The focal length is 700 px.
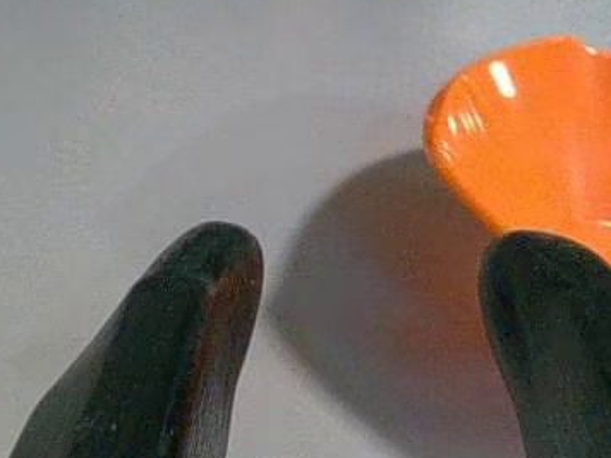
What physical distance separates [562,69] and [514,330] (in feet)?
0.741

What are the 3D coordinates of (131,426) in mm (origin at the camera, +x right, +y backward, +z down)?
(-15, -63, 17)

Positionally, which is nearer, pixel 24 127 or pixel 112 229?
pixel 112 229

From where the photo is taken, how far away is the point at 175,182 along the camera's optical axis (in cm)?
27.6

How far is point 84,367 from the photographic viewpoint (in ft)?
0.232

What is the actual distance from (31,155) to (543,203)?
20.1 centimetres

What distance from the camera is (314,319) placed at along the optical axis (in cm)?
22.4

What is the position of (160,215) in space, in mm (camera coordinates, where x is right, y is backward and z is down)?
(-53, -257, -5)

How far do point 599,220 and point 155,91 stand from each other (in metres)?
0.210

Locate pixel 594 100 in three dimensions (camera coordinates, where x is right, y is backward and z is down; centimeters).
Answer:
(12.2, -28.8, -5.4)

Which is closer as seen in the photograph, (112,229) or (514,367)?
(514,367)

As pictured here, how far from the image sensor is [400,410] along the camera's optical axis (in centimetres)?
19.9

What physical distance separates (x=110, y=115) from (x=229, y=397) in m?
0.246

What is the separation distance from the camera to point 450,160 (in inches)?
7.96

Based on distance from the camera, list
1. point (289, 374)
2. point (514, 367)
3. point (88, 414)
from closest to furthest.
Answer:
point (88, 414), point (514, 367), point (289, 374)

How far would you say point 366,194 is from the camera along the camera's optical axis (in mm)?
287

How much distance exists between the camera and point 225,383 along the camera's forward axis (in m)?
0.085

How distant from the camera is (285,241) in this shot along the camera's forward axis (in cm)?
25.6

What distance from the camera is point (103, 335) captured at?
75mm

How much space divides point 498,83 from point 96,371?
0.230 m

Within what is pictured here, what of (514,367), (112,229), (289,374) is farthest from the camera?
(112,229)

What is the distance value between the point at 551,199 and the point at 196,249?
21.8cm
